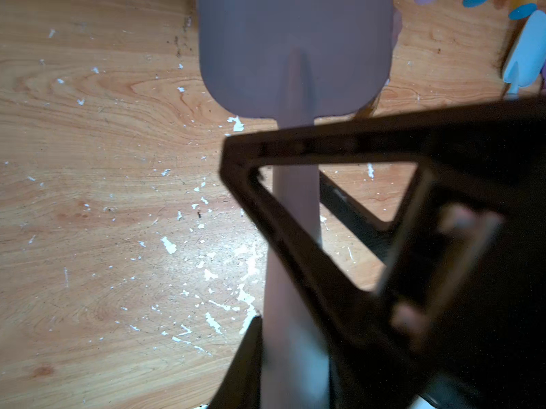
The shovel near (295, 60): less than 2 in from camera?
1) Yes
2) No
2)
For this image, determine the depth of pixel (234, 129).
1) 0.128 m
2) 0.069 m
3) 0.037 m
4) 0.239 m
4)
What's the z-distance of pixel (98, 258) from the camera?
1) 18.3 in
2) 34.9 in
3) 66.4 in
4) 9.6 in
4)
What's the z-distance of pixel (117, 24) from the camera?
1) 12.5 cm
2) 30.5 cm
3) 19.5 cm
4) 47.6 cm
3)
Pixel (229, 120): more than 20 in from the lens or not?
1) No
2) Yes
1)
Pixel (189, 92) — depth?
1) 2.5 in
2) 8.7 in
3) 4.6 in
2)
